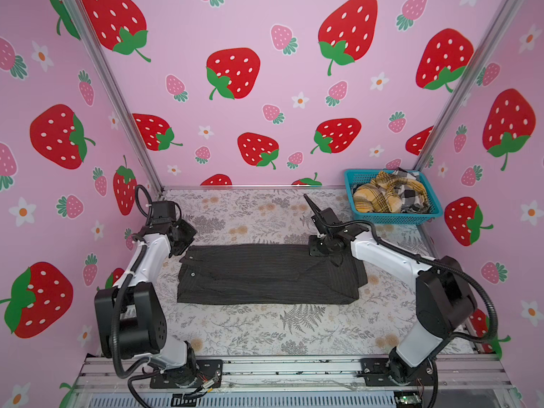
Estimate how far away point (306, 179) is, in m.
1.24
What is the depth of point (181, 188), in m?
1.24
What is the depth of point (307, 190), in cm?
124.0
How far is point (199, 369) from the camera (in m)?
0.75
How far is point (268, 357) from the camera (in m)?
0.79
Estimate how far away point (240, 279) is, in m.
0.93
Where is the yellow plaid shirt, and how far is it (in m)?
(381, 194), 1.073 m
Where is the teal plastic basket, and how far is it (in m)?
(377, 196), 1.060 m
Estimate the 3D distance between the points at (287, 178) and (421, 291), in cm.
84.3
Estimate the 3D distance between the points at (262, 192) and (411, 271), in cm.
80.5
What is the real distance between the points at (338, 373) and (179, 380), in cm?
45.2
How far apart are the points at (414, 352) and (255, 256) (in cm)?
56.1
